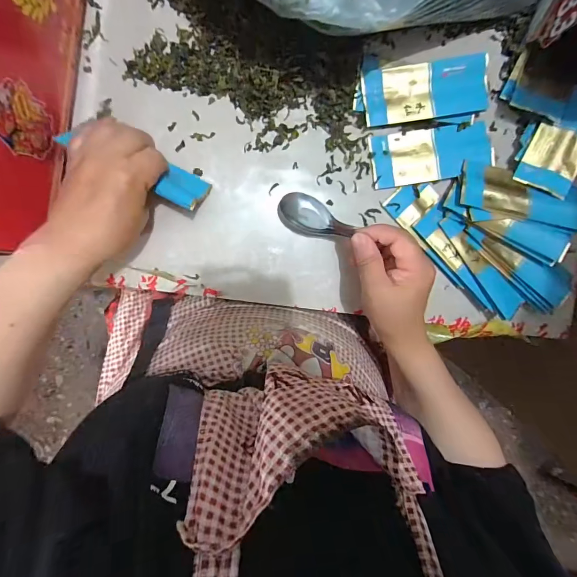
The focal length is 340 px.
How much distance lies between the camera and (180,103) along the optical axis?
0.332 metres

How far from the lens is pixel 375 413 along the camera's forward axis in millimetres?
280

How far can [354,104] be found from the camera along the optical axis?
1.136ft

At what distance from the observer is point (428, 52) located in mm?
344

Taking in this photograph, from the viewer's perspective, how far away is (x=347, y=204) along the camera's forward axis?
1.177 feet

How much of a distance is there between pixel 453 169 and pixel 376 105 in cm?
10.4

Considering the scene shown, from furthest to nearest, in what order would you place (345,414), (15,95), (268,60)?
(268,60)
(15,95)
(345,414)

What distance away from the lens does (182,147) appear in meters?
0.336

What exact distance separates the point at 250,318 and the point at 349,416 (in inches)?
6.40

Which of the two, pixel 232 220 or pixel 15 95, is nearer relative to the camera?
pixel 15 95

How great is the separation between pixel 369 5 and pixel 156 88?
204mm

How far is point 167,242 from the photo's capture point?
34.4 centimetres

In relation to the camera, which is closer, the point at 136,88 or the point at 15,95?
the point at 15,95

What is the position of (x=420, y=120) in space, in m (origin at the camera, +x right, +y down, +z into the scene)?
(0.135, -0.172, 0.349)

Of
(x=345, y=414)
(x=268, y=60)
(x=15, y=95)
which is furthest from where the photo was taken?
(x=268, y=60)

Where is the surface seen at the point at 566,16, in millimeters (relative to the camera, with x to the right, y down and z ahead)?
(251, -246, 306)

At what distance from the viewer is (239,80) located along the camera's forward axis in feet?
1.077

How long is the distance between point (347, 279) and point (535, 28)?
317 mm

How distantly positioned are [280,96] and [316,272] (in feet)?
0.593

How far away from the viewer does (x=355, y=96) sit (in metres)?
0.344

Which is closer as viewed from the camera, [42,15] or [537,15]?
[42,15]

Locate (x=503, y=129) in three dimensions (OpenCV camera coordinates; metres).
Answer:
(0.235, -0.174, 0.373)

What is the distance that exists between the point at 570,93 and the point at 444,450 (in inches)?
15.14
